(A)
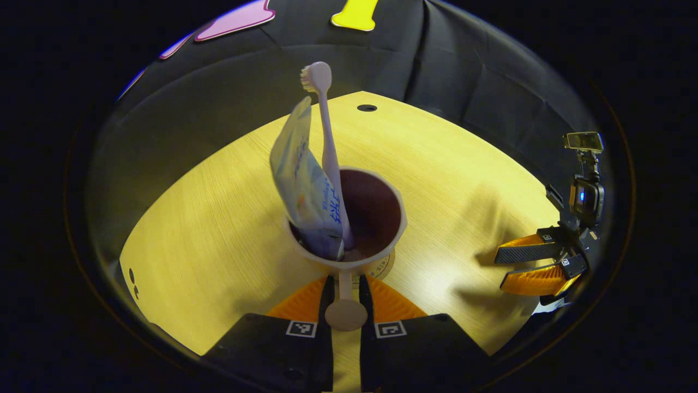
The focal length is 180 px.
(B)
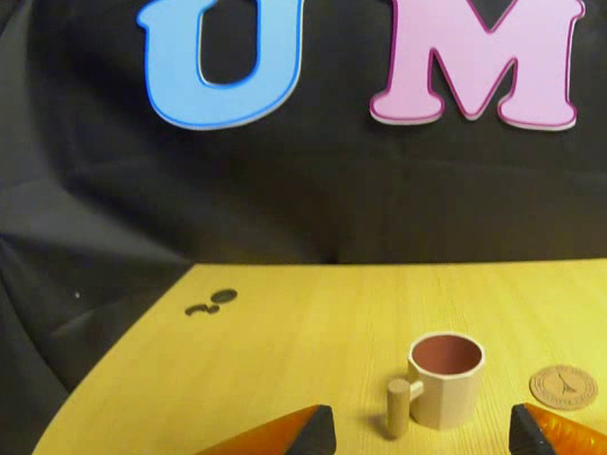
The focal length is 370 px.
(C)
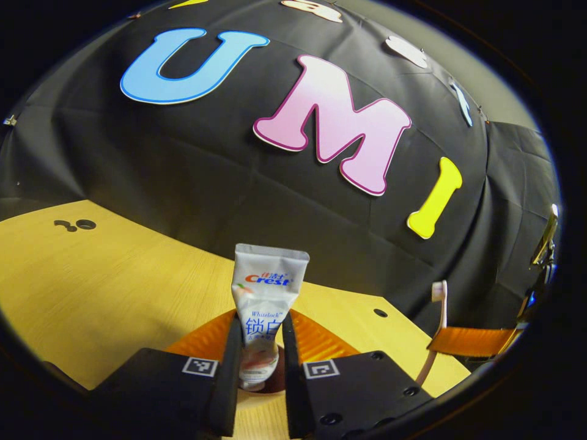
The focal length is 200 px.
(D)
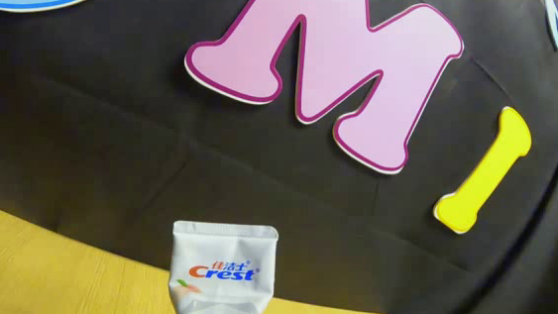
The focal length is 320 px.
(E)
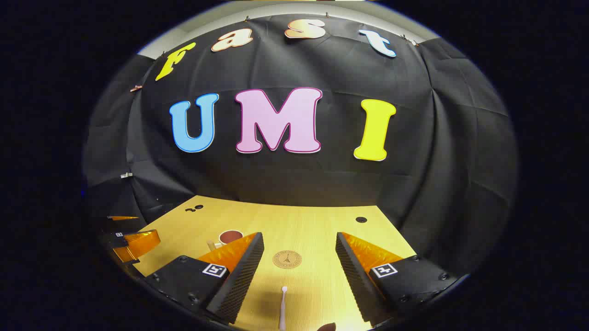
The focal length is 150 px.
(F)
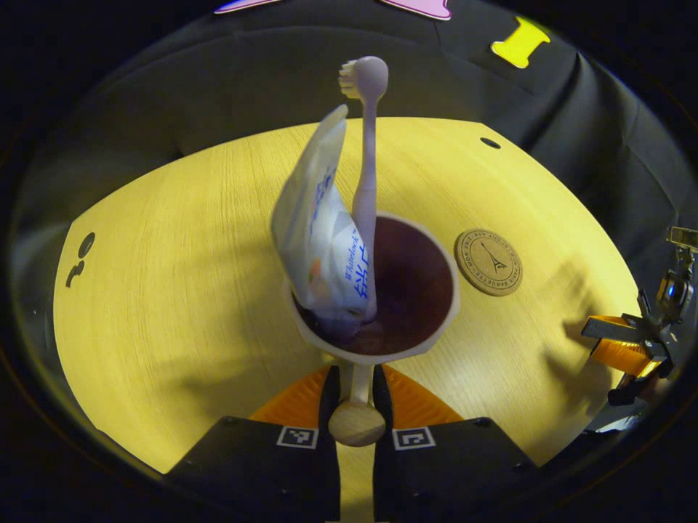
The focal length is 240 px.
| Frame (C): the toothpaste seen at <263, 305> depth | 11.0 cm |
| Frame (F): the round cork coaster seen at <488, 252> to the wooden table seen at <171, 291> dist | 33.6 cm |
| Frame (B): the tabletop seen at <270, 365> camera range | 46.7 cm |
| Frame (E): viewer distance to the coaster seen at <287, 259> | 36.6 cm |
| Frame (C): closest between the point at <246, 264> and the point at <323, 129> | the point at <246, 264> |
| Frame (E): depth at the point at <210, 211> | 61.8 cm |
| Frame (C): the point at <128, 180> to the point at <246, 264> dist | 43.5 cm |
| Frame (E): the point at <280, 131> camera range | 57.2 cm |
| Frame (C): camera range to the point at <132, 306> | 17.2 cm |
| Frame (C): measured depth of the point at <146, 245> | 33.3 cm |
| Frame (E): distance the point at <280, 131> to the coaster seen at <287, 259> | 52.4 cm |
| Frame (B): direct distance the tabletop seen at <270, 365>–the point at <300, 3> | 60.3 cm |
